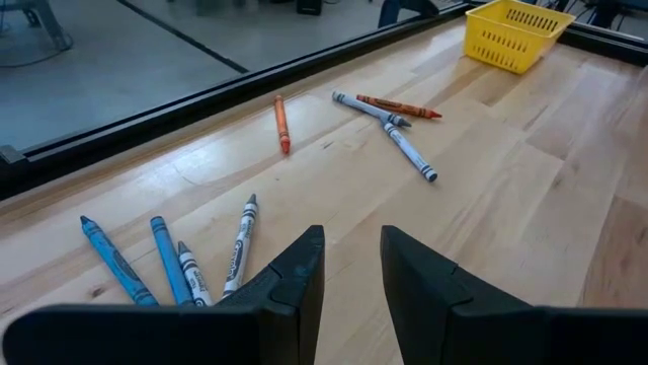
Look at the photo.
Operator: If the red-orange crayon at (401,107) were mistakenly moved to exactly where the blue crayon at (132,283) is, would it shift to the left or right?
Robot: Left
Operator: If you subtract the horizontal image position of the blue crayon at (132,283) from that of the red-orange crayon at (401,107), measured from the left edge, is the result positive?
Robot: Yes
